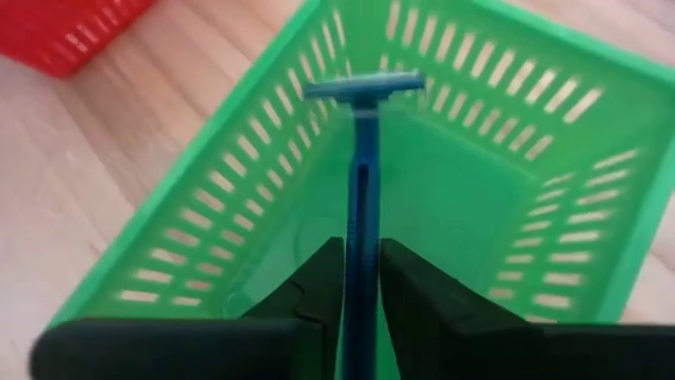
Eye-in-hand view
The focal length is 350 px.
L/R of the green basket @ (443, 201) w.r.t. gripper	Right.
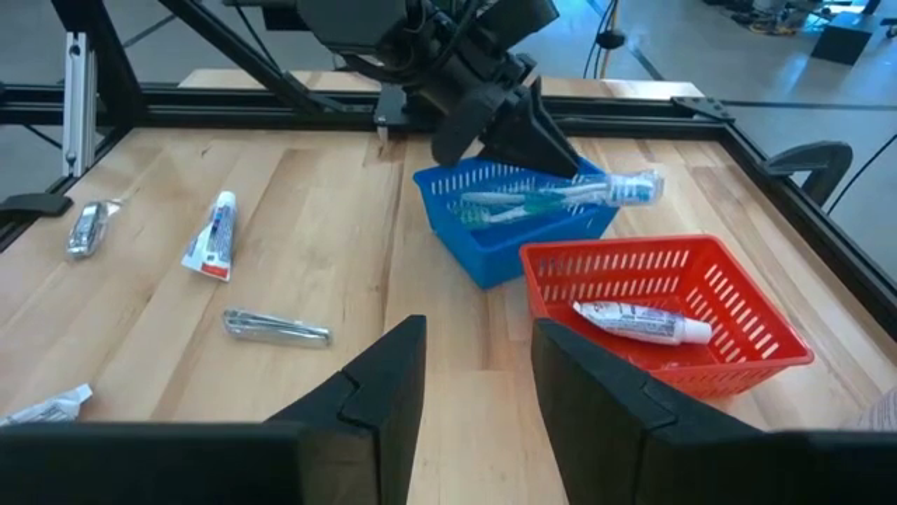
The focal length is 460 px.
L/R of the white toothpaste tube @ (638, 323) w.r.t. gripper	Right.
